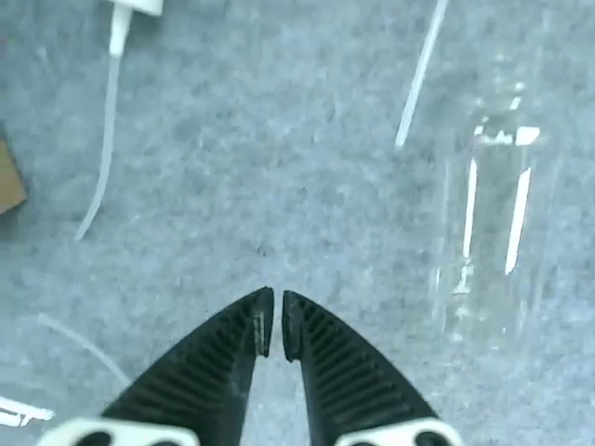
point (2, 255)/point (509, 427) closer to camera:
point (2, 255)
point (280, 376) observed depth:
23 cm
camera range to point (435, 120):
16 cm
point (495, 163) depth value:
17 cm
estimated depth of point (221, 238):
19 cm
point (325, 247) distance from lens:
19 cm
